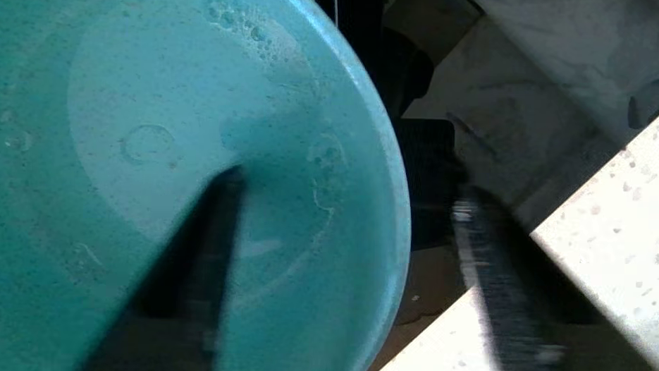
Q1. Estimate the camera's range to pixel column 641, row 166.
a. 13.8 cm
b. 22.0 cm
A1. a

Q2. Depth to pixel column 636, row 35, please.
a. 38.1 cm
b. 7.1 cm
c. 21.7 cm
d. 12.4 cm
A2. d

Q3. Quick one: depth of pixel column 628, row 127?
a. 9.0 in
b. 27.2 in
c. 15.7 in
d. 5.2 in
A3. d

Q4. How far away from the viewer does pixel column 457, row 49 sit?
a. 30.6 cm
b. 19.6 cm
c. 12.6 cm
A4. c

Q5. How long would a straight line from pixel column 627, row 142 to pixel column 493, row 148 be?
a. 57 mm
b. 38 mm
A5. b

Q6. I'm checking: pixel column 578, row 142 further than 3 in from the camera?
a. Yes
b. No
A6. a

